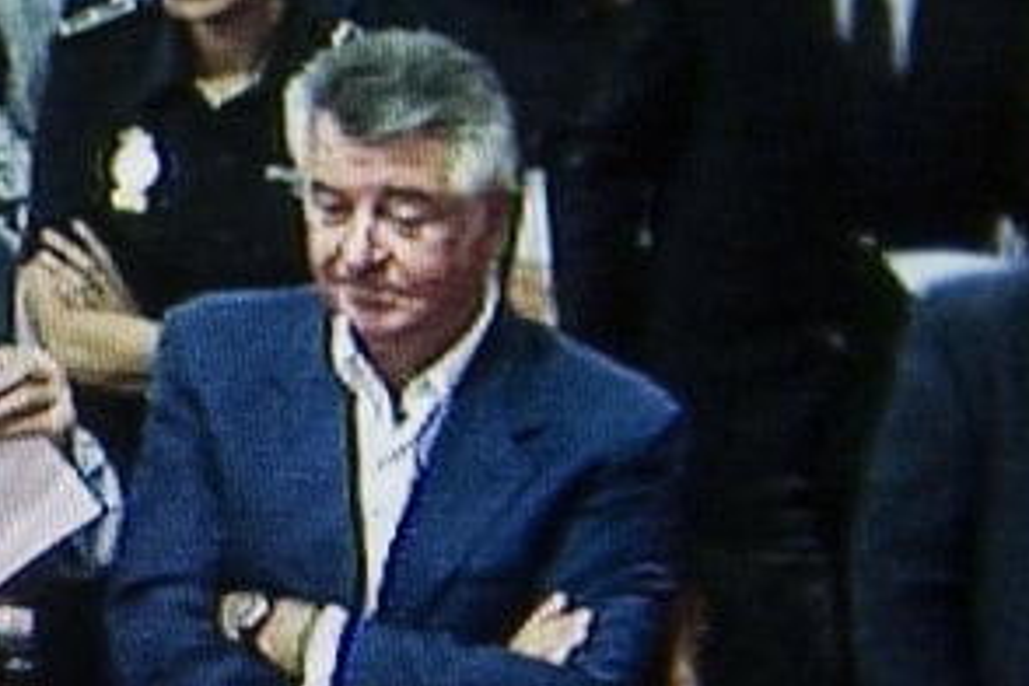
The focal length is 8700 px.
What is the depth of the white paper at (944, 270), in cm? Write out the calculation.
Endpoints: (887, 267), (1004, 261)
Physical size ≈ 12.4 cm
Apparent size = √((1004 − 887)² + (267 − 261)²) = 117 px
Depth = focal length × physical size ÷ apparent size = 8700 × 12.4 ÷ 117 = 922.1 cm
